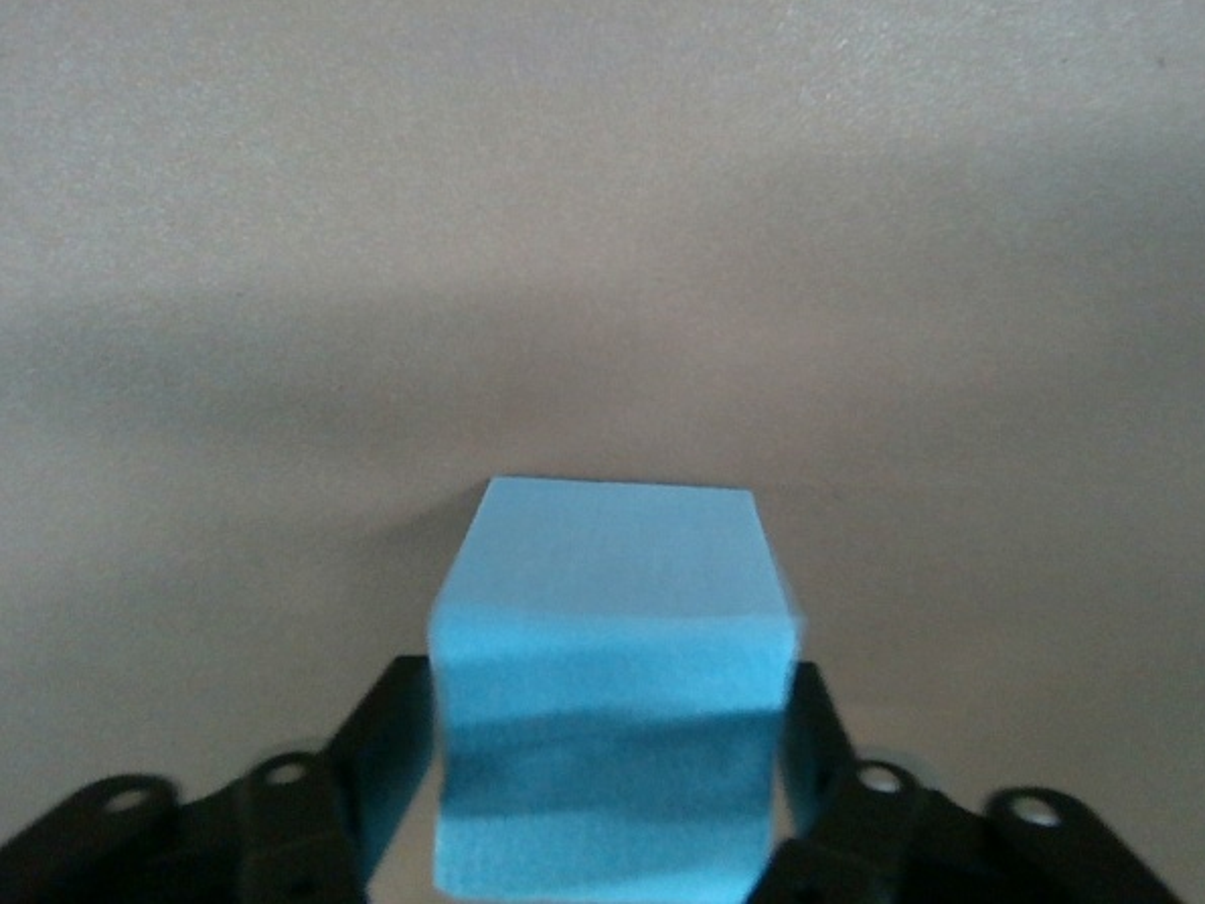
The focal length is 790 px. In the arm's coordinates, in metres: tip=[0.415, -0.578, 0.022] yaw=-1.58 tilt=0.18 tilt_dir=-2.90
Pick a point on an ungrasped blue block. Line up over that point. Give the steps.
Ungrasped blue block: pixel (614, 639)
Where the gripper would land: (605, 723)
Gap right in the image ≈ 0.004 m
Gap up in the image ≈ 0.035 m
Image right, in the arm's axes = (cos(yaw), sin(yaw)) = (cos(-1.58), sin(-1.58)) = (-0.009, -1.000)
Image up, in the arm's axes = (-sin(yaw), cos(yaw)) = (1.000, -0.009)
Move = gap right · image right + gap up · image up = 0.004 · (-0.009, -1.000) + 0.035 · (1.000, -0.009) = (0.035, -0.004) m
Target = tip + move = (0.415, -0.578) + (0.035, -0.004) = (0.450, -0.582) m
Distance to move = √(0.035² + (-0.004)²) = 0.035 m
Already lined up (within 0.02 m)? 0.035 ≥ 0.02, so no
